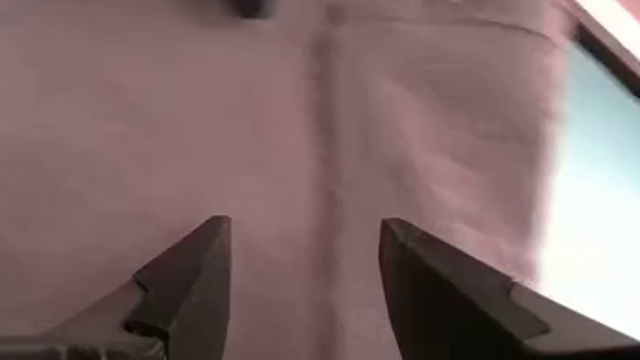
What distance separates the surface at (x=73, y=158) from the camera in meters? 0.108 m.
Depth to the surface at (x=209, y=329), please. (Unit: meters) 0.083 m.
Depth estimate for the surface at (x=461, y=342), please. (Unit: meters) 0.076 m.
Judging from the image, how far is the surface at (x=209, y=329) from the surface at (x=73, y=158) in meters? 0.054 m.
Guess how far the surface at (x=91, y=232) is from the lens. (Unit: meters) 0.105 m.
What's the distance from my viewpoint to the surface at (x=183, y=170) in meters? 0.124 m.
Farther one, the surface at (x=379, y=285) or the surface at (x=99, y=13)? The surface at (x=379, y=285).
